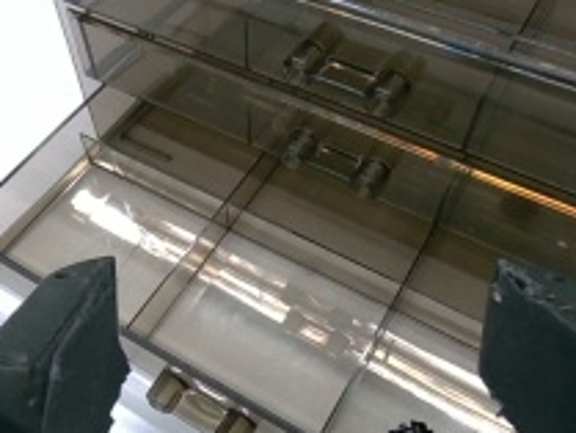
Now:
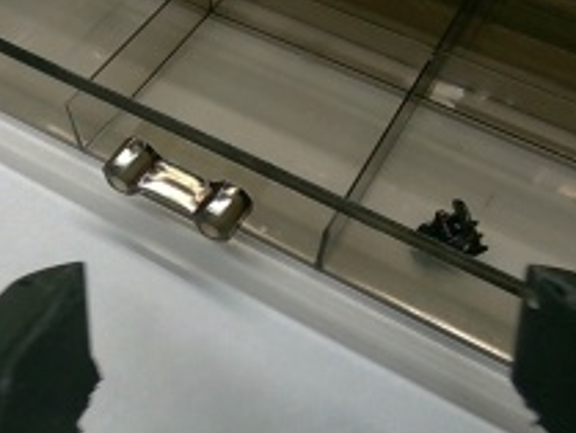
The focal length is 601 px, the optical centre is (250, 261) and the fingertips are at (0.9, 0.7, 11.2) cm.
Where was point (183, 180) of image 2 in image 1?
[206, 406]
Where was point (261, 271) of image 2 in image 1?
out of view
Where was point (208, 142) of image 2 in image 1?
[223, 392]
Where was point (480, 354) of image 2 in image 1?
out of view
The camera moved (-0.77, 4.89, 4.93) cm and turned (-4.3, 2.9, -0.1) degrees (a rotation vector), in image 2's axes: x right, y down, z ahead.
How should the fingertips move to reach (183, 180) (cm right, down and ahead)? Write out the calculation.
Same point in image 1: (206, 406)
Lens distortion: small
With the camera's turn undone = (206, 406) rotated by (4.3, -2.9, 0.1) degrees = (176, 360)
Shift in y = 360 - 180 = 180 px
Pixels from centre = 360 - 261 = 99 px
Depth = (focal length · move down - pixels from centre · move ahead) / shift = (601 · 4.89 - 99 · 4.93) / 180 = (2938.89 - 488.07) / 180 = 2450.82 / 180 = 13.6 cm
Right of the camera = (x - centre x) · depth / focal length = (183 - 250) · 13.6 / 601 = -1.5 cm
Down from the camera = (y - centre y) · depth / focal length = (180 - 261) · 13.6 / 601 = -1.8 cm
From the fingertips = (right, down, depth) - fingertips = (-1.5, -1.8, 13.6) - (0.9, 0.7, 11.2) = (-2.4, -2.5, 2.4) cm
Between the fingers? no
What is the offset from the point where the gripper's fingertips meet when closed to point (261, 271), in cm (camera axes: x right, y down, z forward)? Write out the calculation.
Same point in image 1: out of view, so can't triangulate
Depth ≈ 14.5 cm
Right of the camera = (x - centre x) · depth / focal length = (261 - 250) · 14.5 / 601 = 0.3 cm
Down from the camera = (y - centre y) · depth / focal length = (271 - 261) · 14.5 / 601 = 0.2 cm
From the fingertips = (right, down, depth) - fingertips = (0.3, 0.2, 14.5) - (0.9, 0.7, 11.2) = (-0.6, -0.5, 3.3) cm
Between the fingers? no
